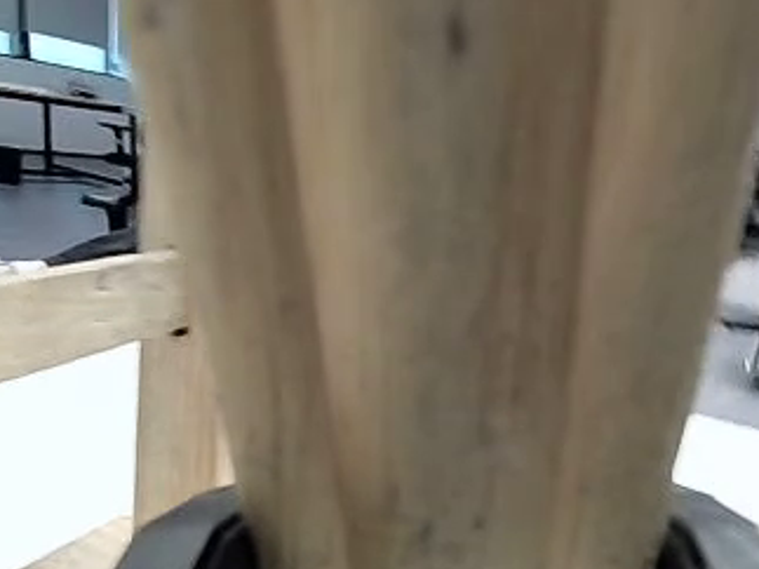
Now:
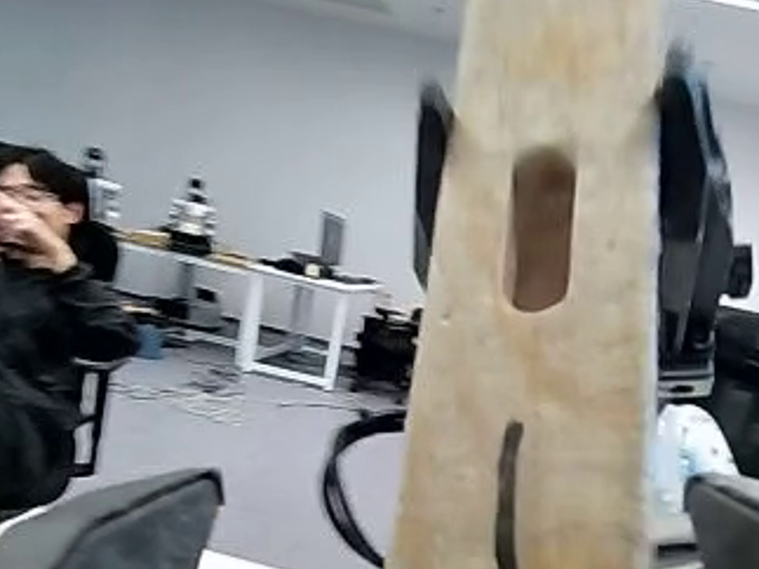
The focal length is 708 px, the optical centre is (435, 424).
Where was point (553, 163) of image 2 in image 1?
moved
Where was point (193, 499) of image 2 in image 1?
on the gripper
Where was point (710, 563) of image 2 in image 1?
on the gripper
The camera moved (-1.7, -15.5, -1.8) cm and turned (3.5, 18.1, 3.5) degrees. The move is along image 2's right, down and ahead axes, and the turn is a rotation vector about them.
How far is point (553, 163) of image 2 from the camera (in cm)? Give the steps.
Match in image 1: it moved, so can't triangulate
Depth ≈ 11.6 cm
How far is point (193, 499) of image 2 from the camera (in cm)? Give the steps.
Match in image 1: it moves with the camera, so can't triangulate
Depth ≈ 8.7 cm
